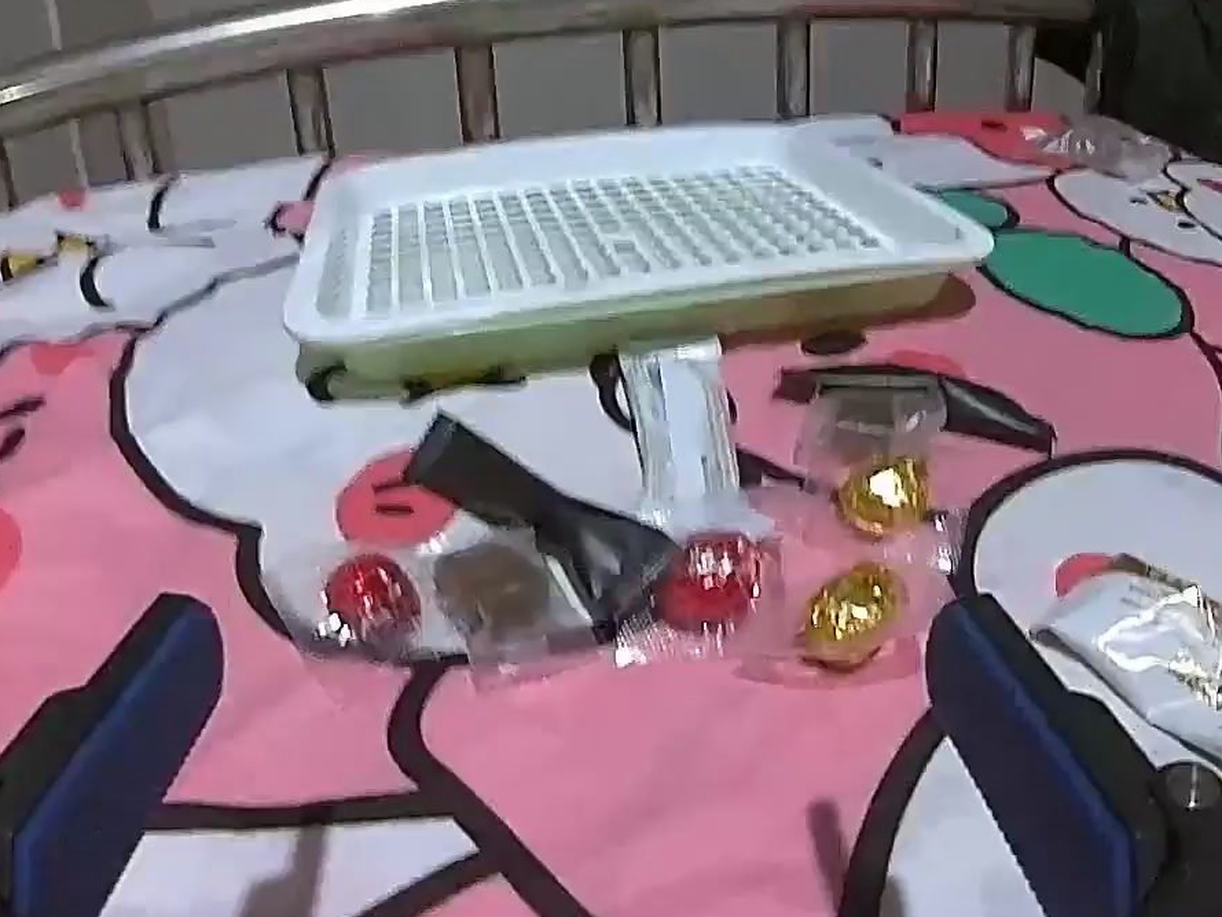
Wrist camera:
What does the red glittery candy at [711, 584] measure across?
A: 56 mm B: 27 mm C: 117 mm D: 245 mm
B: 27 mm
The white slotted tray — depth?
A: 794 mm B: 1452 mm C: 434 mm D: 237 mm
C: 434 mm
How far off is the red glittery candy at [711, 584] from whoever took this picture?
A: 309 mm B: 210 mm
B: 210 mm
